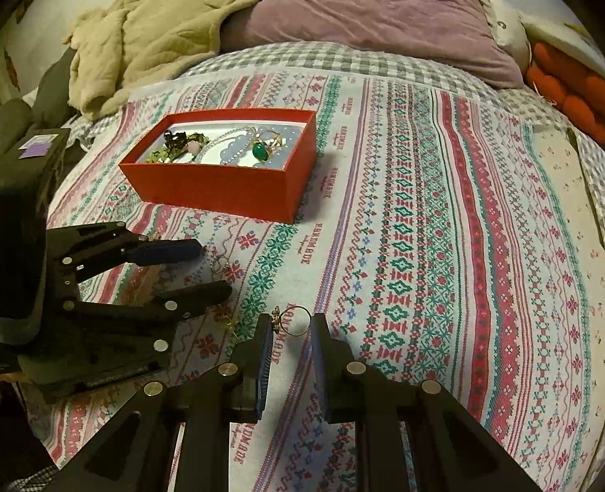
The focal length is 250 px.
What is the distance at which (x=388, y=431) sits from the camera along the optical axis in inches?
1.90

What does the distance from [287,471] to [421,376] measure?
107 mm

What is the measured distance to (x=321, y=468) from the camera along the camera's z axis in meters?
0.106

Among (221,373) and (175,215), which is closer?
(221,373)

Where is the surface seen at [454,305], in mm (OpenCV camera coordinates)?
(114, 43, 157)

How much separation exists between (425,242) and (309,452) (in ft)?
0.589

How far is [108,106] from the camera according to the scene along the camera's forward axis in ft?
1.556

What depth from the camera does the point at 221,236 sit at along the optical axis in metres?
0.211

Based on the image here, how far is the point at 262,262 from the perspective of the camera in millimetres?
194

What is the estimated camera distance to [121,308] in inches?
4.04

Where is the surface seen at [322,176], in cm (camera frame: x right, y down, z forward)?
(2.1, -7.2, 24.8)

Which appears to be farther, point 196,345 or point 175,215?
point 175,215

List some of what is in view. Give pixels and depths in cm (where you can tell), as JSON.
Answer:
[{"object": "purple pillow", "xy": [373, 22]}, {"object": "bed", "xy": [441, 211], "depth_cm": 20.7}, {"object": "crumpled beige blanket", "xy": [139, 38]}]

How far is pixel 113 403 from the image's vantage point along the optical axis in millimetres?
124

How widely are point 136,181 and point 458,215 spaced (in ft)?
1.089

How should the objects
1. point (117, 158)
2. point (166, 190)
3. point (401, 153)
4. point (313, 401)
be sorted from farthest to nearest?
point (117, 158)
point (401, 153)
point (166, 190)
point (313, 401)

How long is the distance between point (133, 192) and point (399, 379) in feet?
1.125

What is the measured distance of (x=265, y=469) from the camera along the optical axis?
4.21 inches
